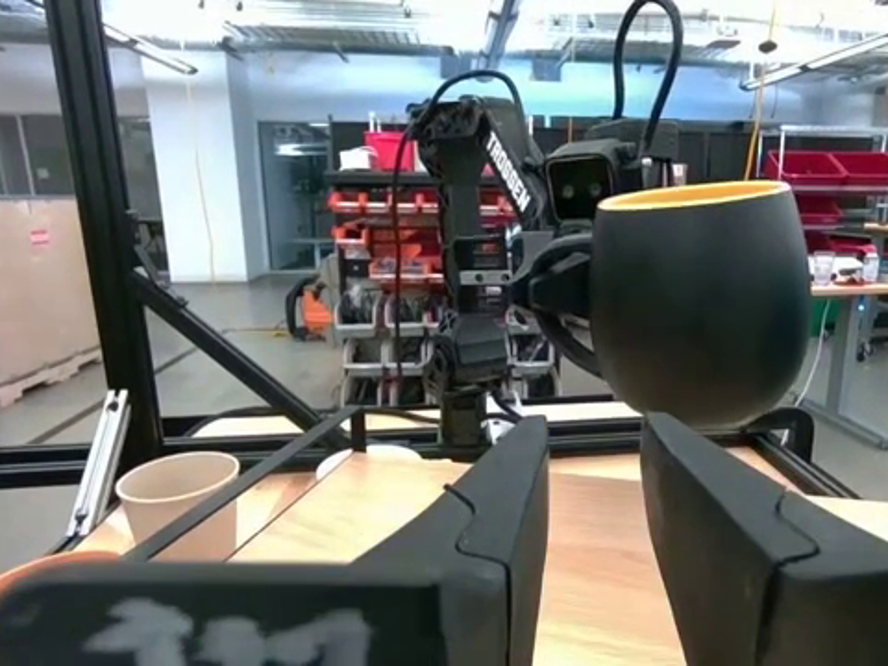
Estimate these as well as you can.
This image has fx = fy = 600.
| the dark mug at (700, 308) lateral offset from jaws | Right 2.2in |
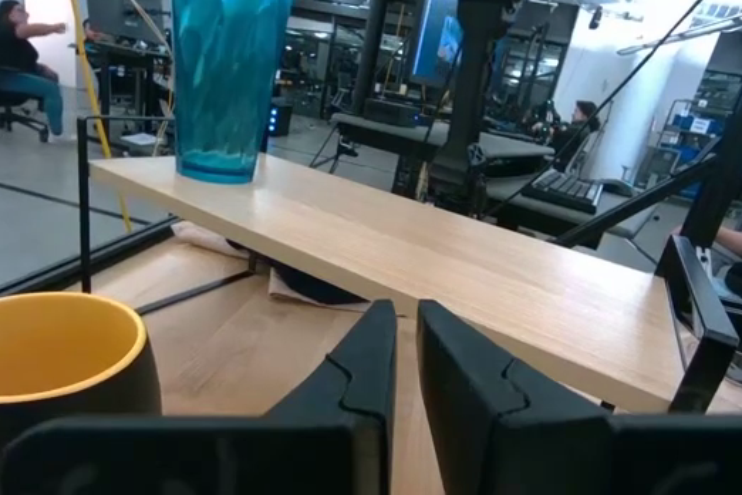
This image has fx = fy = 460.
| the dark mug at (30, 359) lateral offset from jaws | Left 7.1in |
